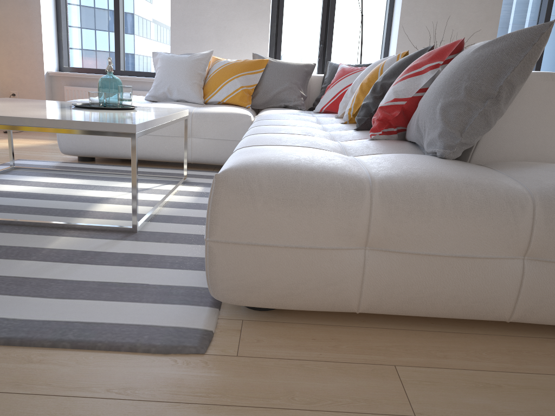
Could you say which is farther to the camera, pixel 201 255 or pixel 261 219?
pixel 201 255

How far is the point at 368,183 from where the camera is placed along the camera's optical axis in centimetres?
122

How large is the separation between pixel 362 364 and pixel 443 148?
72 centimetres

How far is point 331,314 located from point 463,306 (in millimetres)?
357

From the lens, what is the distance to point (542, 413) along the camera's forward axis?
100 centimetres

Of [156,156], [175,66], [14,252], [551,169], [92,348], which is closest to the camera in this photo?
[92,348]

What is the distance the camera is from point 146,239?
1.87m

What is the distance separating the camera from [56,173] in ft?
9.63

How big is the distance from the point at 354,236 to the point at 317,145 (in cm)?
58

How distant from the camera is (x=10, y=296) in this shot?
1.33m

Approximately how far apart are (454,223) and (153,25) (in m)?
4.92

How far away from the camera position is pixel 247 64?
3855 mm

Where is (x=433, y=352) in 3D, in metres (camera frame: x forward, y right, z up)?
(1.21, 0.39, -0.36)

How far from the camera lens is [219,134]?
329cm

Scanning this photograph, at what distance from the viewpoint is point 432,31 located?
15.9 feet

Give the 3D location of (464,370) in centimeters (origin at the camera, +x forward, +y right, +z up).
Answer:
(114, 44, -39)

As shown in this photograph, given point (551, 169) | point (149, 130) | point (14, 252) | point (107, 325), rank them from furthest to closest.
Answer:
point (149, 130) > point (14, 252) > point (551, 169) > point (107, 325)

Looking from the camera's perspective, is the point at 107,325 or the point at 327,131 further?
the point at 327,131

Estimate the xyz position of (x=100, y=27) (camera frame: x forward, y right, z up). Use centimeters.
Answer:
(530, -195, 199)

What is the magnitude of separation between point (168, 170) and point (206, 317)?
212 cm

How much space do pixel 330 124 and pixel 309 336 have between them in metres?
1.64

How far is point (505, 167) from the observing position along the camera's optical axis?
4.78 feet
